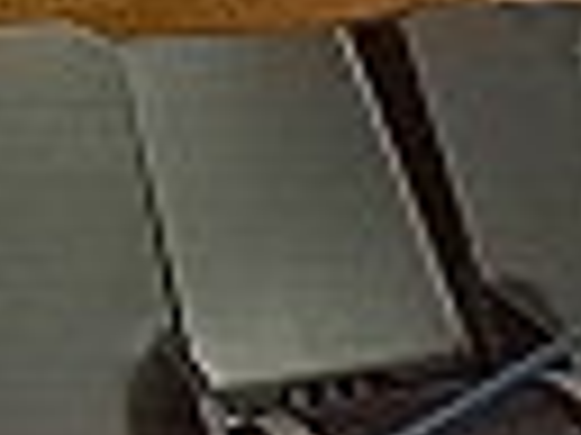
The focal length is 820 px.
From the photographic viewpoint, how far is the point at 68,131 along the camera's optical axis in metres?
0.46

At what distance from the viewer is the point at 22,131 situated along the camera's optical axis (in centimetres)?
45.0

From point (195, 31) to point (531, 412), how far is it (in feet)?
1.11

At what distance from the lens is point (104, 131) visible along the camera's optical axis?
469 millimetres

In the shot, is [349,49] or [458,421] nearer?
[458,421]

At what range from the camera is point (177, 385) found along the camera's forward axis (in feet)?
1.43

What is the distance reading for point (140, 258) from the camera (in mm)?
451

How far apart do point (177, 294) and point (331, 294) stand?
99mm

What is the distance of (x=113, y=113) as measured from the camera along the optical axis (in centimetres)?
47.5

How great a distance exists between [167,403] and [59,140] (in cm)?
16.0

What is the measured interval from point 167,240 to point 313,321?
0.326ft

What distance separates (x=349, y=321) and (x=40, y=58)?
9.60 inches

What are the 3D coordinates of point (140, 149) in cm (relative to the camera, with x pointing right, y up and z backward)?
(-8.7, 4.0, -47.6)

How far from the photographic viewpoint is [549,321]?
54.5 cm

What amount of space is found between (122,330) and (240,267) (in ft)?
0.32

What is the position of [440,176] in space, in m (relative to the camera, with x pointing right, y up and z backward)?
(0.090, 0.026, -0.557)

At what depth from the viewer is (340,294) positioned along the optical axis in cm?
52.3

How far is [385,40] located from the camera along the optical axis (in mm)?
595

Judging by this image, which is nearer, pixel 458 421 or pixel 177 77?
pixel 458 421

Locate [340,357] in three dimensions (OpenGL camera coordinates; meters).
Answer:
(0.027, -0.083, -0.504)
